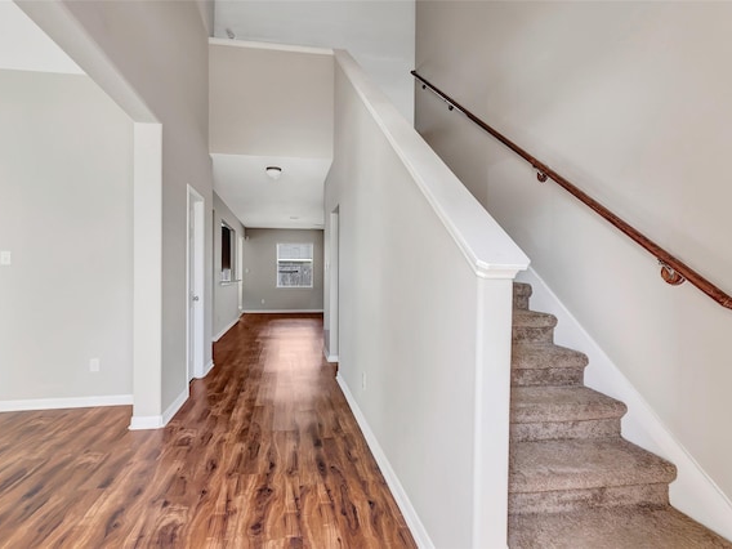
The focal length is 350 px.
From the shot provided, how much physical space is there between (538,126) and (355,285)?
5.50 feet

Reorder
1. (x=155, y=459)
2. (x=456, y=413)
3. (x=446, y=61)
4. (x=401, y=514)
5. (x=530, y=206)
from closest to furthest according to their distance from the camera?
(x=456, y=413), (x=401, y=514), (x=155, y=459), (x=530, y=206), (x=446, y=61)

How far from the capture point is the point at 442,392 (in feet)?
4.29

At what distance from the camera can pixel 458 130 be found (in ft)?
11.2

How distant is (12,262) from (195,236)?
1402 mm

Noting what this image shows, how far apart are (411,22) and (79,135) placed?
13.1ft

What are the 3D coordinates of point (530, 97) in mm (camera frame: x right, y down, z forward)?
(1116, -1209, 2473)

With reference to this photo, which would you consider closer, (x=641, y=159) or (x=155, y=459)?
(x=641, y=159)

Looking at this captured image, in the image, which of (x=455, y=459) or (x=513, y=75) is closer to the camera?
(x=455, y=459)

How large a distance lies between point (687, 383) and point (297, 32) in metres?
5.09

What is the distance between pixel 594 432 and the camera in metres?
1.73

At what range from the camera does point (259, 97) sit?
150 inches

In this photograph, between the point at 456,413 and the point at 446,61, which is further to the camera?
the point at 446,61

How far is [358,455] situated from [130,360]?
212 cm

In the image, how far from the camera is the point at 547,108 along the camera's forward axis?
2320 mm

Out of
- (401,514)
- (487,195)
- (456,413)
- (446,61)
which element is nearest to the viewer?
(456,413)

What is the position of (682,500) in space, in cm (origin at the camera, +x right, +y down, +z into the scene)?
(128, 92, 149)

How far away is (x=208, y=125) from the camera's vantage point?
3.69 metres

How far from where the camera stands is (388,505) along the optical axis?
1.72 m

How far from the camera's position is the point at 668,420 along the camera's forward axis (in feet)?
5.19

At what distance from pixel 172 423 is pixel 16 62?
301 cm

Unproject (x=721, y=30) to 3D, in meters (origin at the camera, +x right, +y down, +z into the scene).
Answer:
(1.35, -0.93, 1.41)

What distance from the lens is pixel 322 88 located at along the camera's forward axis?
3.89 metres
